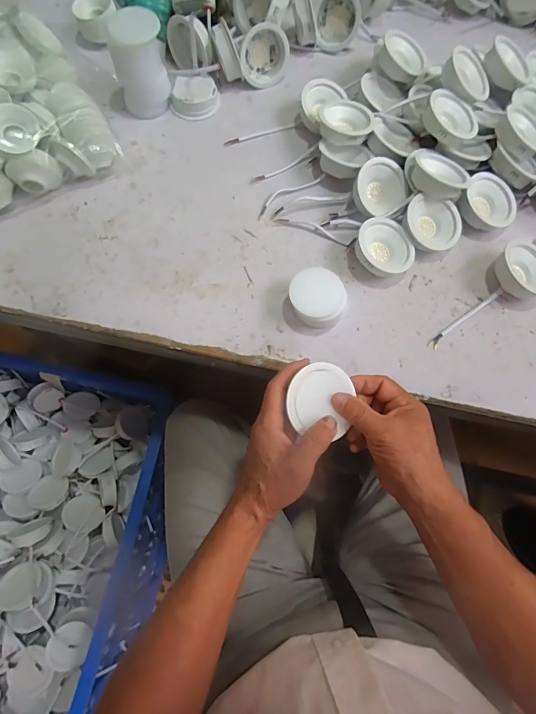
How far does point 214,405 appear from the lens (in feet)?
2.113

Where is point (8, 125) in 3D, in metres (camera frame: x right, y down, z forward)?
(-0.296, -0.264, 0.454)

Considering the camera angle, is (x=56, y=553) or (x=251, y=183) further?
(x=56, y=553)

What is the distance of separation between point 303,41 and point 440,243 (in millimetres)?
372

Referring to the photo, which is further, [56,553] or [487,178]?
[56,553]

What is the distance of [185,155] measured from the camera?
1.763 ft

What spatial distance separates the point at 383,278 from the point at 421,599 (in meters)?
0.368

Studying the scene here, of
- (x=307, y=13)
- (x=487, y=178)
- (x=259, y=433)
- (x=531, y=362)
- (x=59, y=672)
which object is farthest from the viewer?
(x=59, y=672)

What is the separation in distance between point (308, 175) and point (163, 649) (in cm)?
52.8

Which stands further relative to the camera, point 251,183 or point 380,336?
point 251,183

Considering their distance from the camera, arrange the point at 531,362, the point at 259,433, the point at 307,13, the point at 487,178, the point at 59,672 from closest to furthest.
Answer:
the point at 259,433 < the point at 531,362 < the point at 487,178 < the point at 307,13 < the point at 59,672

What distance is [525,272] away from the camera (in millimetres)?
467

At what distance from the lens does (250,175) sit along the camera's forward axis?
20.61 inches

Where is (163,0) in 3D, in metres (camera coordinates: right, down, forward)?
(-0.157, -0.539, 0.602)

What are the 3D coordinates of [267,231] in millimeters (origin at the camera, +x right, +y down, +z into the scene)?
(0, -157, 498)

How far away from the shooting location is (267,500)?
0.332 metres

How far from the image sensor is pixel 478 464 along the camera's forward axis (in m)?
1.115

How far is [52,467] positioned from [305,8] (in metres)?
0.868

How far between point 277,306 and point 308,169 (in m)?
0.204

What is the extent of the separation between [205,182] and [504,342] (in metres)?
0.414

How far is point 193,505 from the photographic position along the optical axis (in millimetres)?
531

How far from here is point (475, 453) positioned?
1.119m

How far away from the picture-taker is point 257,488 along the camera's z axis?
1.093 ft
